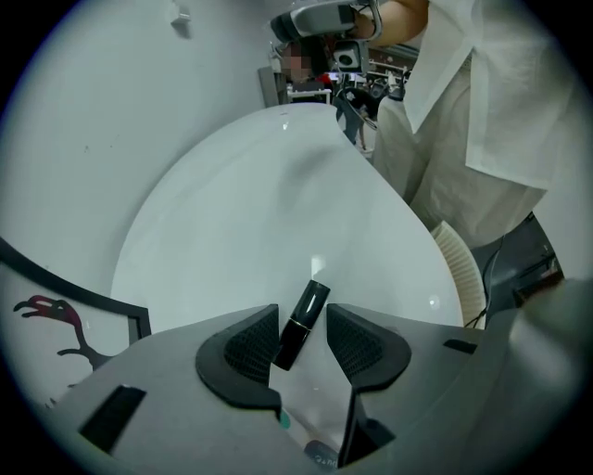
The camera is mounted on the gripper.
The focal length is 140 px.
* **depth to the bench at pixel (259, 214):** 0.187 metres
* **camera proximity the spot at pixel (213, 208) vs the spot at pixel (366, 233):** the spot at pixel (366, 233)
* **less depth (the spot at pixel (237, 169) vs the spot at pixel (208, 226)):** the spot at pixel (208, 226)
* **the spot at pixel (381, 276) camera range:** 0.132 metres
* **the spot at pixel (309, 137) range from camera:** 0.305 metres
